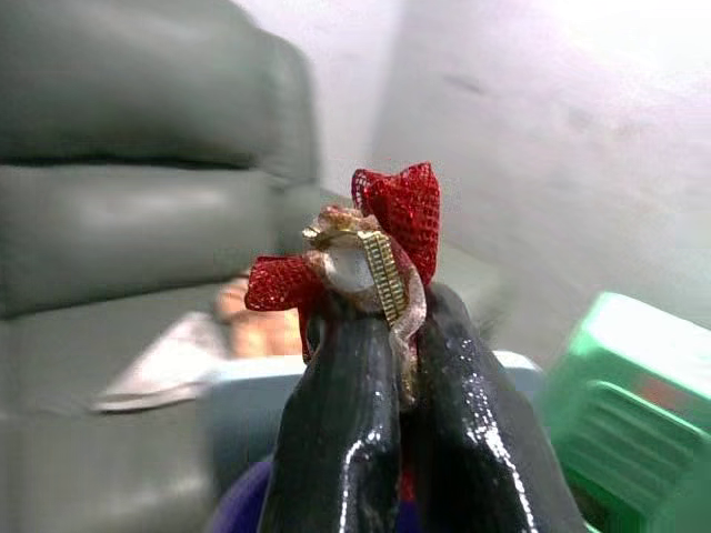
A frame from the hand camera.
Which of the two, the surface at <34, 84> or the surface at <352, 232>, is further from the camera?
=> surface at <34, 84>
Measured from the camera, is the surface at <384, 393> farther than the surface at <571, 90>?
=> no
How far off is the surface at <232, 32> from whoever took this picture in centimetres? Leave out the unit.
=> 92.0
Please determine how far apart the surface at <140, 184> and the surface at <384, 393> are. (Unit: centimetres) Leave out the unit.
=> 92.3
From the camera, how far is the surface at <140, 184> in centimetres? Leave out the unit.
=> 86.0
